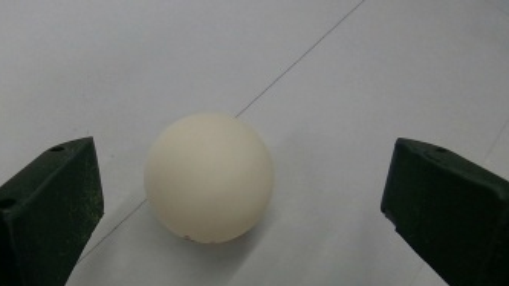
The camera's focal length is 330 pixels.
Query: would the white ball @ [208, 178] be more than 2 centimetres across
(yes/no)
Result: Yes
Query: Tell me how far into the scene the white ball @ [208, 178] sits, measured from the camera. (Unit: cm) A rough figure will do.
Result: Around 8 centimetres
